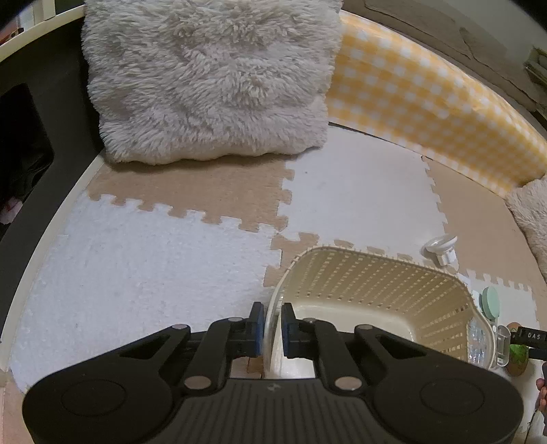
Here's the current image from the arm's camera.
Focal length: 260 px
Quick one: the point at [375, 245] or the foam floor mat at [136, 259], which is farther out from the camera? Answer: the point at [375, 245]
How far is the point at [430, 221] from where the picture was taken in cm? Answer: approx. 37 cm
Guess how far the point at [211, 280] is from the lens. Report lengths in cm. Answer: approx. 27 cm
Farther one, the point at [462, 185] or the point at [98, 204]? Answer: the point at [462, 185]
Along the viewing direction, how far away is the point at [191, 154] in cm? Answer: approx. 32 cm
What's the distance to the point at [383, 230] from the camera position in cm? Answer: approx. 34 cm
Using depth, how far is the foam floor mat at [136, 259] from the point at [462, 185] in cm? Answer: approx. 64 cm
